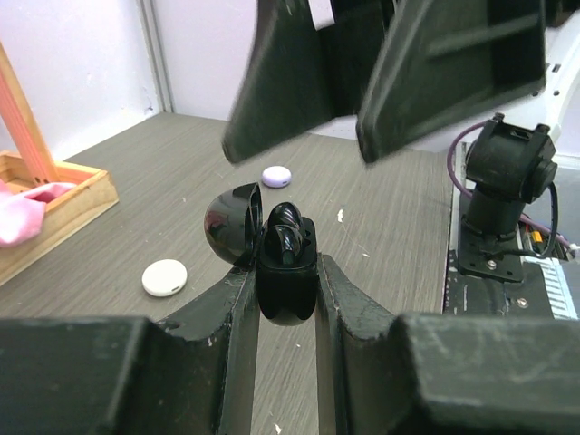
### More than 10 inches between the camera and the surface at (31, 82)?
yes

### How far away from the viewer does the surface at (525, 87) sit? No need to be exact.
approx. 12 centimetres

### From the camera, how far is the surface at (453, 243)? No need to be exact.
approx. 47 centimetres

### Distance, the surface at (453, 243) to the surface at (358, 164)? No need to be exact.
approx. 25 centimetres

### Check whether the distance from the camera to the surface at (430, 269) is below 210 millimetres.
no

